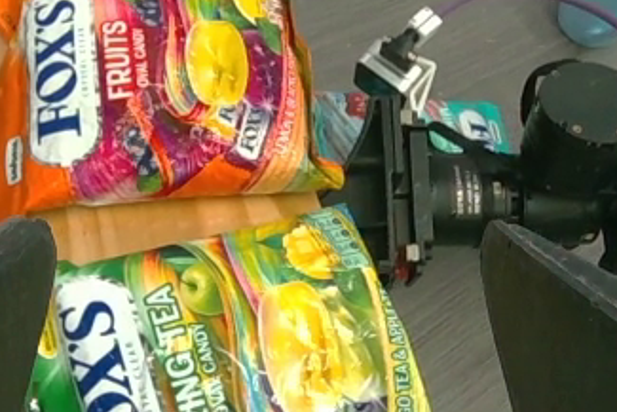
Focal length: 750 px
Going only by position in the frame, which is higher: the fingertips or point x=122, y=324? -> the fingertips
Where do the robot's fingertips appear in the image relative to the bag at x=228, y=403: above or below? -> above
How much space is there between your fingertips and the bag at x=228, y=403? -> ~14.1 centimetres
